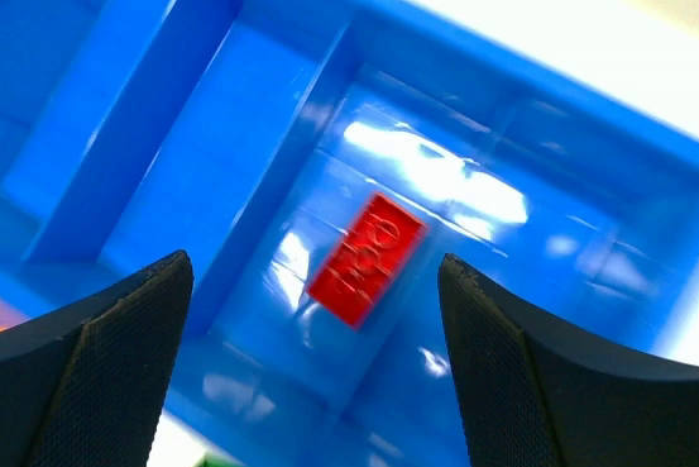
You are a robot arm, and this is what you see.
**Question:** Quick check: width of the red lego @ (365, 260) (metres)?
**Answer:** 0.032 m

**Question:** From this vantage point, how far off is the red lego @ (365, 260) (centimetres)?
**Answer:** 25.0 cm

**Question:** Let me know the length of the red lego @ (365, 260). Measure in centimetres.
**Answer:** 6.4 cm

